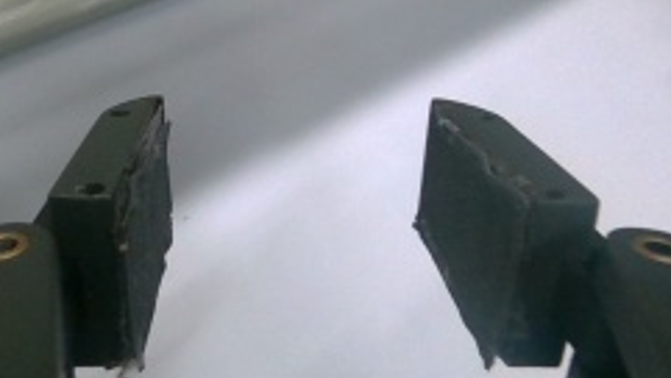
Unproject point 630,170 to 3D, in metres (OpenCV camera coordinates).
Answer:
(0.086, -0.006, 0.189)

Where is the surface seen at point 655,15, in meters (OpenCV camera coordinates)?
(0.114, -0.063, 0.230)

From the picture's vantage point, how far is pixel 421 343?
145mm

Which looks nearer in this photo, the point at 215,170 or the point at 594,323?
the point at 594,323

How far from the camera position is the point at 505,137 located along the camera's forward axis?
96mm

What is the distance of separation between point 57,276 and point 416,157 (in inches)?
4.73

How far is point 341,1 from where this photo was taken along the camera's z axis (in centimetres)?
19.2

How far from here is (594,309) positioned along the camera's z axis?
0.261 feet

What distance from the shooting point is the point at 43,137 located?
0.468 ft

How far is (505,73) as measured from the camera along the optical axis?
7.69 inches

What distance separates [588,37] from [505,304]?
15.8 cm

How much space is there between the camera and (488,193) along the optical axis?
0.088 m

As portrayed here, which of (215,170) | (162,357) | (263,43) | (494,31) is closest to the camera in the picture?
(162,357)

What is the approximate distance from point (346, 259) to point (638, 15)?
0.153 metres

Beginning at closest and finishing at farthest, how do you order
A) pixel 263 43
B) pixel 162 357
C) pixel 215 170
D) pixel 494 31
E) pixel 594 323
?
1. pixel 594 323
2. pixel 162 357
3. pixel 215 170
4. pixel 263 43
5. pixel 494 31

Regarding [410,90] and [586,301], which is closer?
[586,301]

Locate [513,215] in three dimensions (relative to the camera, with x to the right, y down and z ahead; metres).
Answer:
(0.023, 0.003, 0.082)

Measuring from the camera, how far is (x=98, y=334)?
0.242ft

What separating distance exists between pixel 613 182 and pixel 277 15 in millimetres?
110

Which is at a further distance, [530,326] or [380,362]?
[380,362]

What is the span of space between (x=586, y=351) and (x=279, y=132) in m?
0.101

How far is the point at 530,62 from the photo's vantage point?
0.201 m
